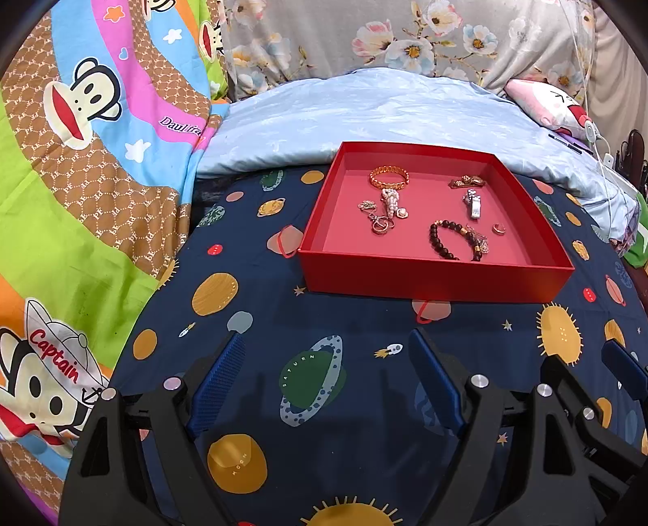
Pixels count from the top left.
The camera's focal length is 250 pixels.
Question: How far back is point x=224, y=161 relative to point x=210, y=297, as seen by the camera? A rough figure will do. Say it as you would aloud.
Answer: six inches

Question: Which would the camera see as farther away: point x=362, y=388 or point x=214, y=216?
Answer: point x=214, y=216

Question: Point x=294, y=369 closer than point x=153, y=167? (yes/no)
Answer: yes

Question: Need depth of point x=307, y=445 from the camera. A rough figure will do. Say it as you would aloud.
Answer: five inches

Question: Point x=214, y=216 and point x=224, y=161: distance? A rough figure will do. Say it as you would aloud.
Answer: five inches

